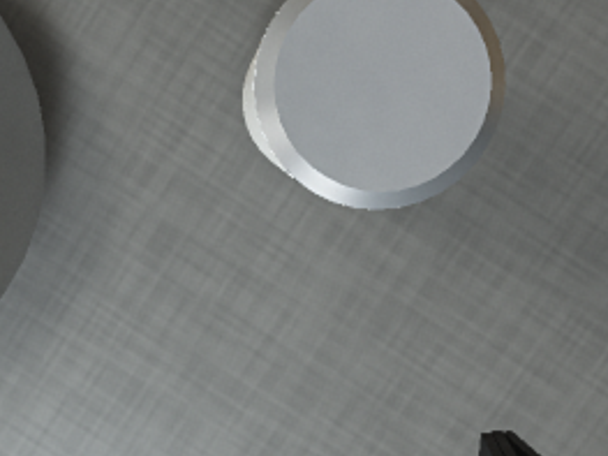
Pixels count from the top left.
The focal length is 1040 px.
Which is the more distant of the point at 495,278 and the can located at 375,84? point at 495,278
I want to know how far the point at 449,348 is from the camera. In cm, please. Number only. 36.5
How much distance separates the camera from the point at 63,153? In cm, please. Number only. 34.8
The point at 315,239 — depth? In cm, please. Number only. 35.7
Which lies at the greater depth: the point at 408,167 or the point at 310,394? point at 310,394
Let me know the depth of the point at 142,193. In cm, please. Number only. 35.1
